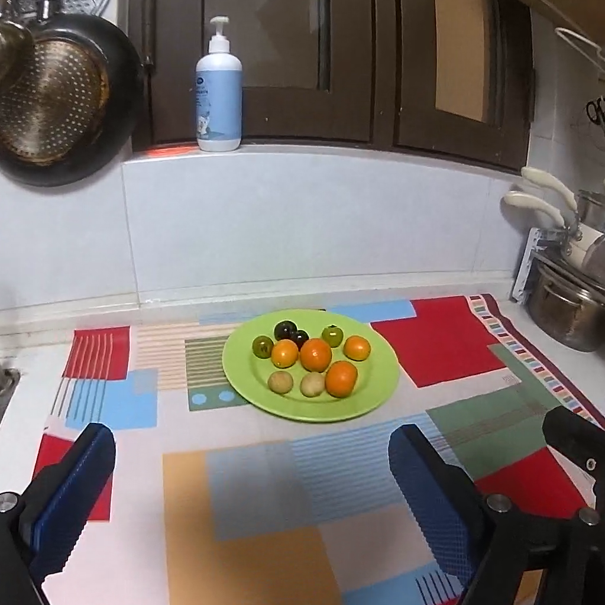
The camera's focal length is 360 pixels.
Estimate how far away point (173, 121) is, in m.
0.44
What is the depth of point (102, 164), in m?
0.38
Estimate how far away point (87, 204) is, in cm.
41.8
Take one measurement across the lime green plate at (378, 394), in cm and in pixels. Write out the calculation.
Real size ≈ 21.7 cm
Edges: (222, 361), (400, 370)
Size in the image = √((400 − 222)² + (370 − 361)²) = 178 px
